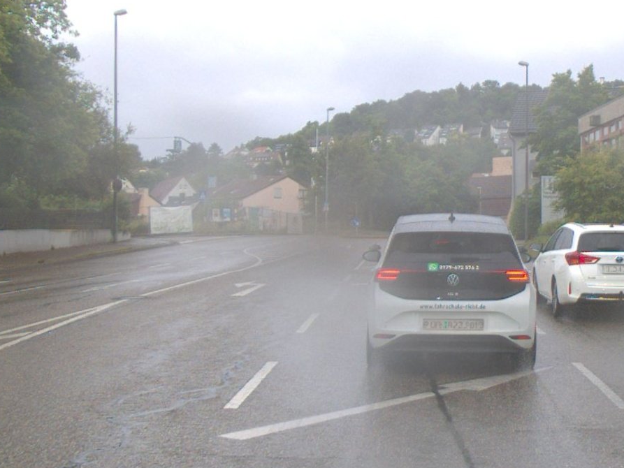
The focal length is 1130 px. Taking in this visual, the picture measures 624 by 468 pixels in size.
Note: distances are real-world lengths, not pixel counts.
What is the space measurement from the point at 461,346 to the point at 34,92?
107 ft

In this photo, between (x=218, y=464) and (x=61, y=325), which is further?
(x=61, y=325)

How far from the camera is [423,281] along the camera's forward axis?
10818 mm

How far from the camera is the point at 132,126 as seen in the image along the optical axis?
5175 centimetres

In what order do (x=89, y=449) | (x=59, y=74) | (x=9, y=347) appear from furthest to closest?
(x=59, y=74) > (x=9, y=347) > (x=89, y=449)

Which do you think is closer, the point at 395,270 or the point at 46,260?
the point at 395,270

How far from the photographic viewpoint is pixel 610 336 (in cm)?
1635

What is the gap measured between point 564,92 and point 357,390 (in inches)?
2351

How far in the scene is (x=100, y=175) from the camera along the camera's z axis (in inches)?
2073

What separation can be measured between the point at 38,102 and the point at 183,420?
33.5m

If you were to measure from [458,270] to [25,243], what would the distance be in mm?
33647

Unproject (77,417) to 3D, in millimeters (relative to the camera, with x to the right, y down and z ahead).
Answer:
(-1792, 1347, 9018)

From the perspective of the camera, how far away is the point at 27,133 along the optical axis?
43.5 metres

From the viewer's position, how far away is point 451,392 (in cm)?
1053

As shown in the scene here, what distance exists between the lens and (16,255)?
41364 mm

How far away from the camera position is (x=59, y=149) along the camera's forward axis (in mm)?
43177

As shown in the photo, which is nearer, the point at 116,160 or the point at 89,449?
the point at 89,449

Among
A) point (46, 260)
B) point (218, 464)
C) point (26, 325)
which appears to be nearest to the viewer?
point (218, 464)

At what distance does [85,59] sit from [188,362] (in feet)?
135

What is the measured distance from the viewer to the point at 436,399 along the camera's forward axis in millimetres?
10575

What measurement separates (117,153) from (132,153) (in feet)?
3.06

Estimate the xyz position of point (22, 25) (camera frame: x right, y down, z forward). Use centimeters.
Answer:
(-977, -678, 3982)

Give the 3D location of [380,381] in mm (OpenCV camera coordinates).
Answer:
(646, 1321, 10630)
